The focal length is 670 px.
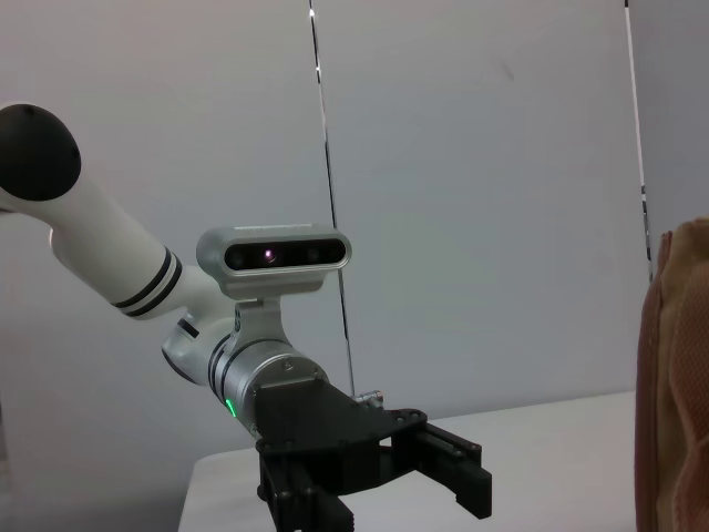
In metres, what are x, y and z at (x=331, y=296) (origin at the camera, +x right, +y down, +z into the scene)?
(-0.038, 0.037, 0.846)

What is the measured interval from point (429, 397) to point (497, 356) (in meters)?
0.106

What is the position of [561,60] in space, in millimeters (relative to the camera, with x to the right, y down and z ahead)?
(260, -271, 883)

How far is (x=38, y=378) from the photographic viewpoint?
0.784 m

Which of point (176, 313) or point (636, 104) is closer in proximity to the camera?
point (176, 313)

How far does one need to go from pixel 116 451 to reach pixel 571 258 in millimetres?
620

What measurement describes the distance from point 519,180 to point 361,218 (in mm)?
215

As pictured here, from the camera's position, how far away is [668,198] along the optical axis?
2.843ft

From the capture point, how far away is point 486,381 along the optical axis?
884 mm

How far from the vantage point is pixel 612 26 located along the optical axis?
2.918 feet

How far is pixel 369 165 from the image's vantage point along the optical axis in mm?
851

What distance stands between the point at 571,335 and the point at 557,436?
193 millimetres

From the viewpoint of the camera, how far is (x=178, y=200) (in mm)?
818

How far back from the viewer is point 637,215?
35.73 inches

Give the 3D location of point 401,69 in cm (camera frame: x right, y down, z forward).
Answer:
(5.0, -25.2, 85.4)

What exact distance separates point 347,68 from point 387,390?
0.412m

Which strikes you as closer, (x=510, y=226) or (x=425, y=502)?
(x=425, y=502)

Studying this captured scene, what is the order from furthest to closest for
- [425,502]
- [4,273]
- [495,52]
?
[495,52]
[4,273]
[425,502]

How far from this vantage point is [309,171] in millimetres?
839

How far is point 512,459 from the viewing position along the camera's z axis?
2.254ft

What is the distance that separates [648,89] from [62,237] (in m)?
0.737

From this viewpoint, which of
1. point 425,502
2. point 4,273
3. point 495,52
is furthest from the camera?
point 495,52
